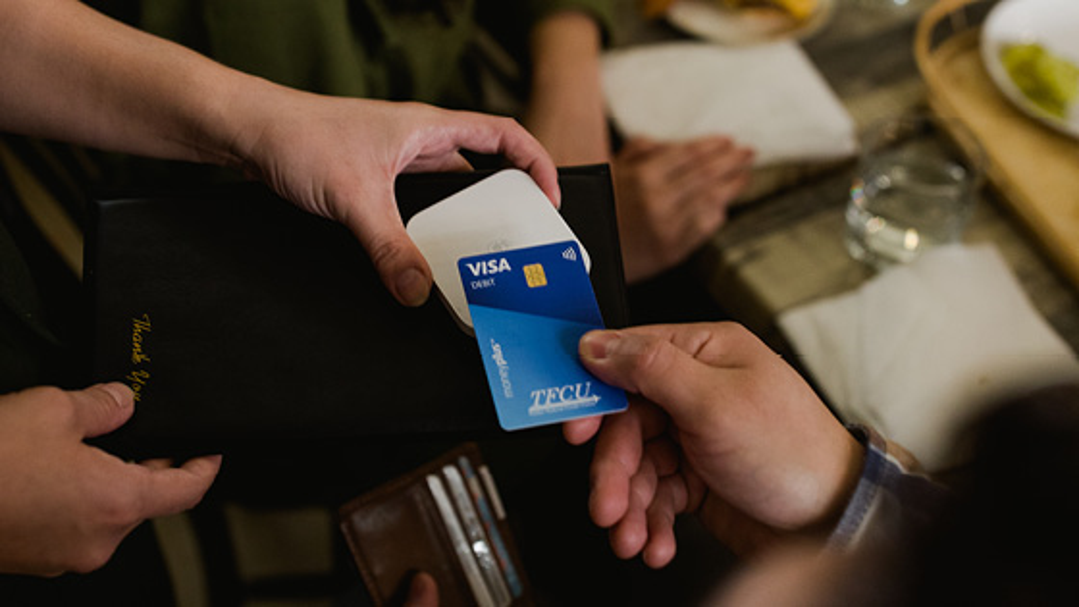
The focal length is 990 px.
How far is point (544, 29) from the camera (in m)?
0.74
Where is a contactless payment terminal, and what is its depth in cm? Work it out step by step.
Pixel: (484, 230)
Endpoints: (426, 259), (548, 199)
Size in the image = √((548 − 426)² + (259 − 199)²) = 136 px
Real size ≈ 6.4 cm
Depth = focal length × real size ÷ size in the image = 990 × 6.4 ÷ 136 = 46.6 cm
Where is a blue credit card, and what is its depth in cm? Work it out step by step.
Pixel: (536, 334)
Endpoints: (511, 251), (561, 421)
Size in the image = √((561 − 511)² + (421 − 251)²) = 177 px
Real size ≈ 7.7 cm
Depth = focal length × real size ÷ size in the image = 990 × 7.7 ÷ 177 = 43.1 cm
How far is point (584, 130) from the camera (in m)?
0.70
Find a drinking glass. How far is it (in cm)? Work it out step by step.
Pixel: (912, 187)
Endpoints: (864, 261), (954, 122)
Size in the image = √((954 − 864)² + (261 − 122)²) = 166 px
Real size ≈ 10.0 cm
Depth = focal length × real size ÷ size in the image = 990 × 10.0 ÷ 166 = 59.6 cm
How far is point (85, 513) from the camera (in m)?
0.42
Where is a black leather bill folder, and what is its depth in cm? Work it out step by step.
Pixel: (289, 318)
Endpoints: (93, 330), (625, 303)
Size in the image = √((625 − 93)² + (330 − 303)²) = 533 px
Real size ≈ 23.9 cm
Depth = focal length × real size ÷ size in the image = 990 × 23.9 ÷ 533 = 44.4 cm
